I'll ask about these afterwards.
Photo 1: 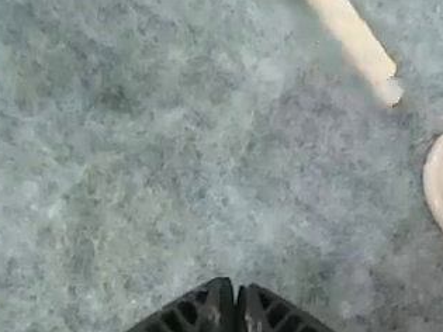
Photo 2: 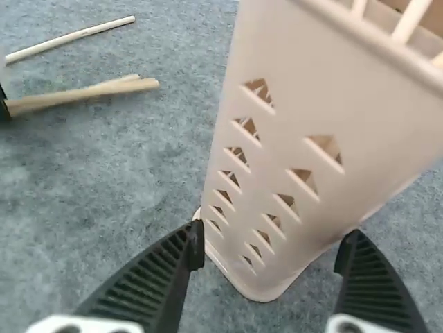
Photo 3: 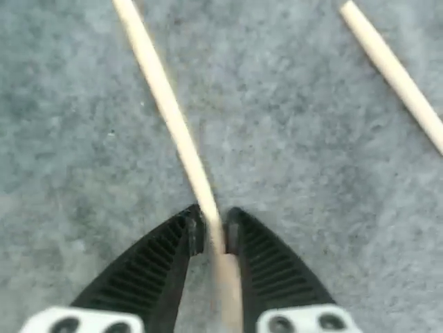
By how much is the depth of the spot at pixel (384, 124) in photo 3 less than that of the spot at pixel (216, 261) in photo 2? 34 millimeters
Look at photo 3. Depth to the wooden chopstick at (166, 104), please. 127 millimeters
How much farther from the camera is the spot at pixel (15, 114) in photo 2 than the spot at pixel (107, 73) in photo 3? 96 millimeters
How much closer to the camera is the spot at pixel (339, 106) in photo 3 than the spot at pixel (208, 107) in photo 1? 36 millimeters
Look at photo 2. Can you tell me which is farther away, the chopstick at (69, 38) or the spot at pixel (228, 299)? The chopstick at (69, 38)
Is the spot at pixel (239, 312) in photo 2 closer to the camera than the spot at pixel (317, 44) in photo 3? No
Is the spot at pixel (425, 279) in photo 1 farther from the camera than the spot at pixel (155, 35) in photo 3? Yes
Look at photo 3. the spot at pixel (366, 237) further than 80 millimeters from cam Yes
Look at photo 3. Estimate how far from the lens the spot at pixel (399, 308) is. 190 millimeters
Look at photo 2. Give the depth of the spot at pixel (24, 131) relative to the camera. 209 millimeters
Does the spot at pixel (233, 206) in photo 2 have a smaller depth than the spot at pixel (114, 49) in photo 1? Yes
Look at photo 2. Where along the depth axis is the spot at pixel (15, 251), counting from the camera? 166 millimeters
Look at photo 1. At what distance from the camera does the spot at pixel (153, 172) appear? 168 millimeters
